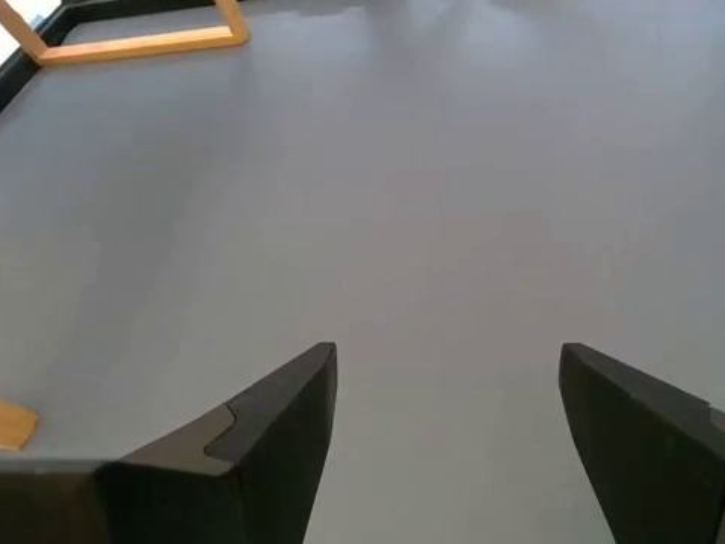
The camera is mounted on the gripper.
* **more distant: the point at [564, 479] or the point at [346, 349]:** the point at [346, 349]
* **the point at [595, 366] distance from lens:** 8.8 cm
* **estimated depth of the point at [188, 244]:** 33.5 cm
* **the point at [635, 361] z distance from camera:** 21.4 cm
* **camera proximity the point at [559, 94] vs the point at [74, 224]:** the point at [559, 94]
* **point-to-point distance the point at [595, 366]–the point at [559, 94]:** 29.0 cm
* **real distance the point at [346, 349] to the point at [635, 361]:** 14.0 cm
